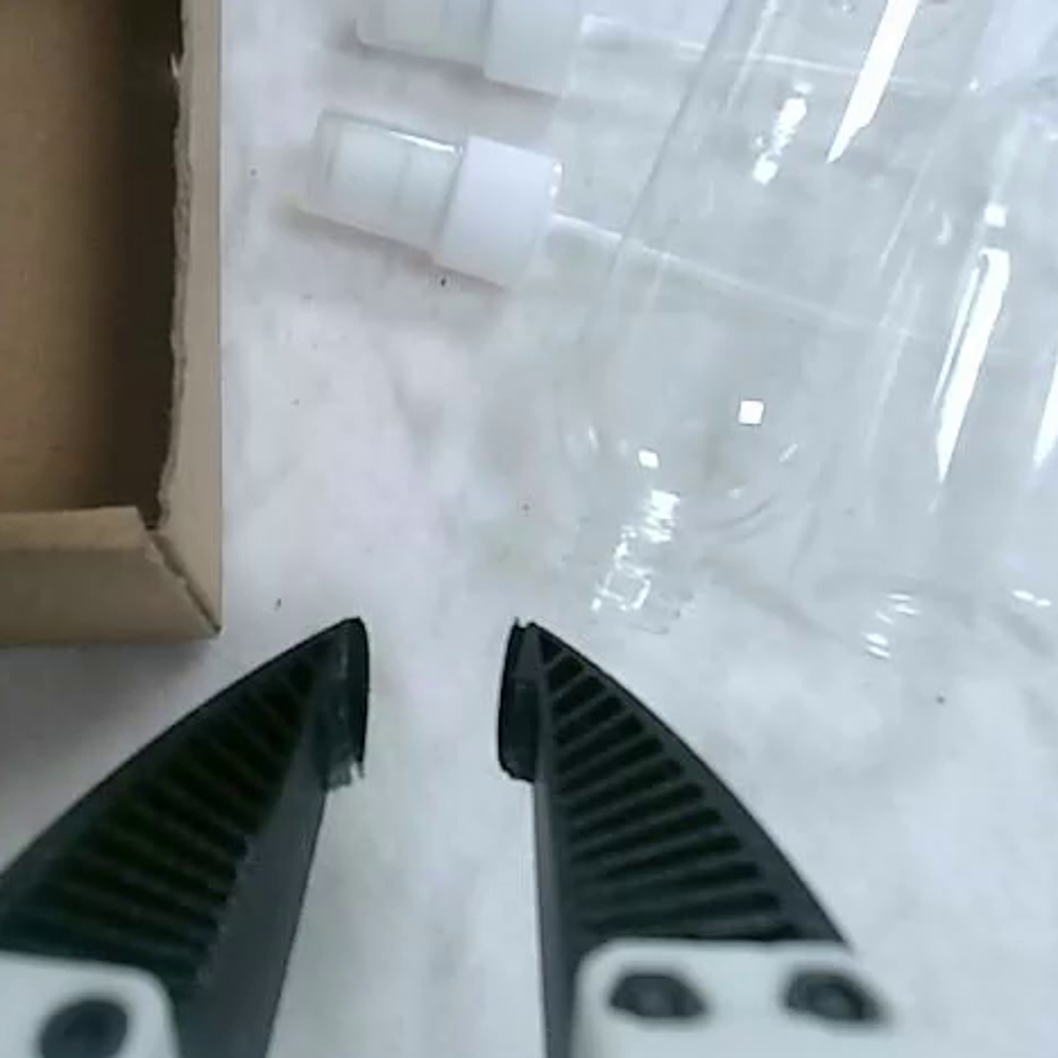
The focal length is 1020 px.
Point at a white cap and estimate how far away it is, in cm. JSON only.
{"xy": [522, 44], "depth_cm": 18.7}
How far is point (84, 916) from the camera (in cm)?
8.4
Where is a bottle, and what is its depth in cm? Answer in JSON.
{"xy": [703, 384], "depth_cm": 18.4}
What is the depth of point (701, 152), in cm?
20.0
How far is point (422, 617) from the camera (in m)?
0.17
